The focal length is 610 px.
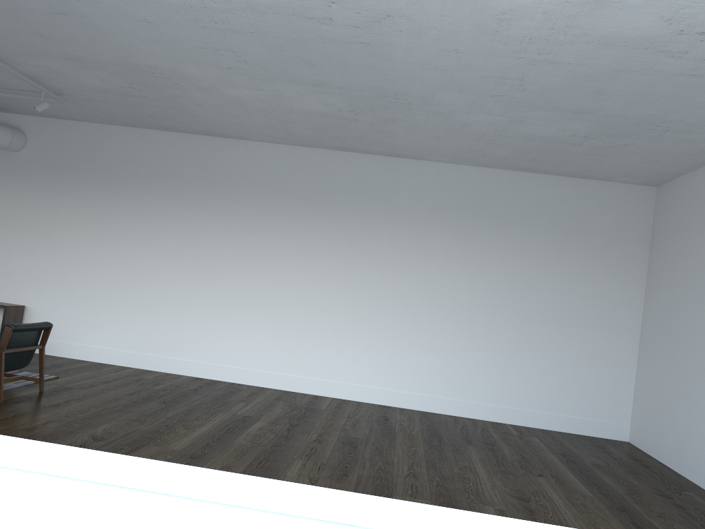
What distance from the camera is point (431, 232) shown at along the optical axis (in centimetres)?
795

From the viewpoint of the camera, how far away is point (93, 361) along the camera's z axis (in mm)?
8198

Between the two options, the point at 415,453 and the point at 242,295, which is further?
the point at 242,295

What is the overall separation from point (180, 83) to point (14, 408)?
11.1 feet

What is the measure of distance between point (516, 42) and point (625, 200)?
4.35 m

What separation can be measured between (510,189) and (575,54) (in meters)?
3.73

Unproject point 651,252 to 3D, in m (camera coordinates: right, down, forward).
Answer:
(3.75, -0.15, 7.65)

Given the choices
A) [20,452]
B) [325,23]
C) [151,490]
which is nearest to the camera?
[151,490]

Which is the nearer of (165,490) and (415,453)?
(165,490)

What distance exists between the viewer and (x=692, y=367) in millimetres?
6214

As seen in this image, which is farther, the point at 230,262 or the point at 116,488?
the point at 230,262

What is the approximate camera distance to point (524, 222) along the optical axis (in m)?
7.86

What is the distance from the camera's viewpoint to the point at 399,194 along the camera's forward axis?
801 cm

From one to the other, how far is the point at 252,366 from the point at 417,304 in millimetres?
2313

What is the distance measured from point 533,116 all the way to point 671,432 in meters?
3.69

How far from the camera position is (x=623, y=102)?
198 inches

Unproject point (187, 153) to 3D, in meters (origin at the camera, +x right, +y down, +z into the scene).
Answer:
(-2.24, -1.50, 8.28)

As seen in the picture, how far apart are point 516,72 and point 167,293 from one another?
544 cm

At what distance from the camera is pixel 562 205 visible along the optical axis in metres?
7.83

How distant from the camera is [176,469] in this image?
242 cm

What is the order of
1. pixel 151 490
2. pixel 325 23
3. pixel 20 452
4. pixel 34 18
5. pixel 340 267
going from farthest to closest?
pixel 340 267
pixel 34 18
pixel 325 23
pixel 20 452
pixel 151 490

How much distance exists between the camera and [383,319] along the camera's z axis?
7.93m

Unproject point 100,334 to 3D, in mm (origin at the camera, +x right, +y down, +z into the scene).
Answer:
(-3390, 941, 8224)
